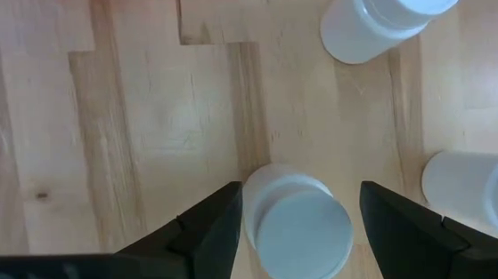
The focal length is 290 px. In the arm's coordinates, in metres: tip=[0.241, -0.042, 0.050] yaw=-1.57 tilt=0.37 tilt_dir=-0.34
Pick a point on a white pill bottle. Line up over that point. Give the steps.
White pill bottle: at (296, 225)
Where the gripper would land: (307, 198)
Gap right in the image: about -0.006 m
Gap up in the image: about -0.006 m
Image right, in the arm's axes = (cos(yaw), sin(yaw)) = (cos(-1.57), sin(-1.57)) = (0.001, -1.000)
Image up, in the arm's axes = (-sin(yaw), cos(yaw)) = (1.000, 0.001)
Move = gap right * image right + gap up * image up = -0.006 * (0.001, -1.000) + (-0.006) * (1.000, 0.001) = (-0.006, 0.006) m
Goal = tip + move = (0.241, -0.042) + (-0.006, 0.006) = (0.235, -0.036) m
Distance to move = sqrt((-0.006)^2 + 0.006^2) = 0.008 m
Lined up before the move (within 0.02 m)? 0.008 < 0.02, so yes
